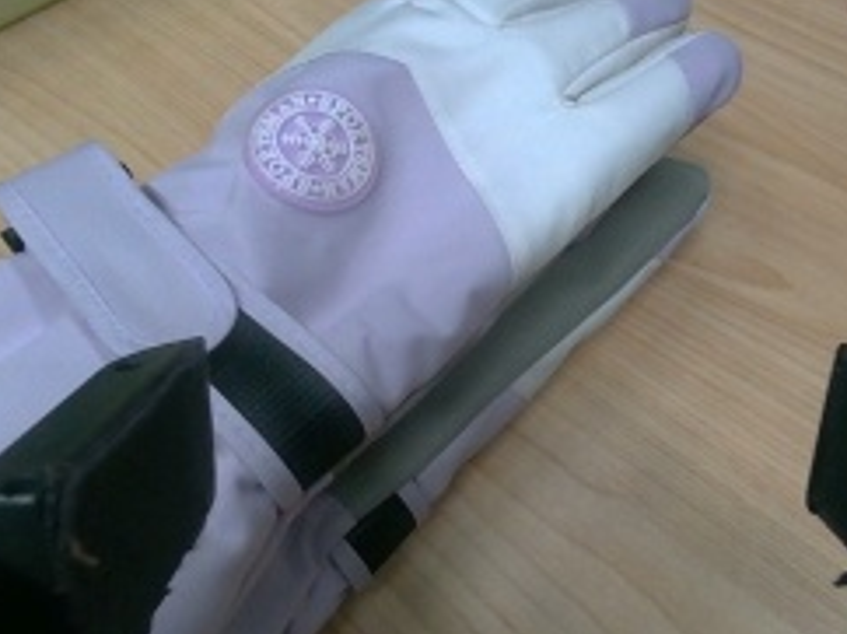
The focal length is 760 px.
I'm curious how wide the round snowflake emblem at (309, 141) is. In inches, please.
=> 1.1 inches
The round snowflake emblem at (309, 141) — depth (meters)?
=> 0.162 meters
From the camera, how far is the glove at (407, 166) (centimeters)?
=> 17.0 centimeters
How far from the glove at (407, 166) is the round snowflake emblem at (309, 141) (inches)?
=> 0.9 inches
